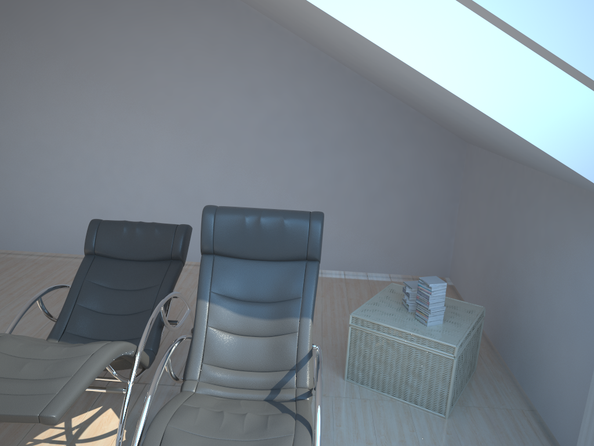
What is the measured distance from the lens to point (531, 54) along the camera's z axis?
7.46 feet

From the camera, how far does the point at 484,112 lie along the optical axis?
235 centimetres

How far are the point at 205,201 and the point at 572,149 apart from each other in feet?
12.7

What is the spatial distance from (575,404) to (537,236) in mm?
1102

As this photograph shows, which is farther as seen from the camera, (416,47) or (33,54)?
(33,54)

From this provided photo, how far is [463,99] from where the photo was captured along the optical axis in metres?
2.34

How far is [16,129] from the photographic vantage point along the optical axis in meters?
5.39

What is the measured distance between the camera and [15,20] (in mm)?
5105

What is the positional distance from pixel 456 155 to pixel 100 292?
11.9 feet

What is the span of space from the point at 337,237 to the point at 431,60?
11.0 ft

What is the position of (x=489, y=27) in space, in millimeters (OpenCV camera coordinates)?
(845, -855, 2254)

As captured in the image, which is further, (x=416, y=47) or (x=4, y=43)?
(x=4, y=43)

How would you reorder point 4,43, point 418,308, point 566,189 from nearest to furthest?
1. point 566,189
2. point 418,308
3. point 4,43

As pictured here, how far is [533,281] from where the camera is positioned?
3493 millimetres

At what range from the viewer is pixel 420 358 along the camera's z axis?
10.7ft

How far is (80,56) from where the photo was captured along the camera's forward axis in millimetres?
5167

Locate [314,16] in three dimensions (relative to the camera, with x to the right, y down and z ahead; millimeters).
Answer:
(91, -1065, 2656)

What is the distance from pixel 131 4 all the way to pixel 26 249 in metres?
2.89

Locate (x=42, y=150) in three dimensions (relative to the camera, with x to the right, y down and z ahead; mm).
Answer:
(-2693, -769, 5434)

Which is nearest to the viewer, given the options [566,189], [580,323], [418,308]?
[580,323]

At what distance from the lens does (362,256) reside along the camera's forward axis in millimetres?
5585

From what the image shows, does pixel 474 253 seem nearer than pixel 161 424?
No

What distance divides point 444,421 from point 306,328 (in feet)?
3.75
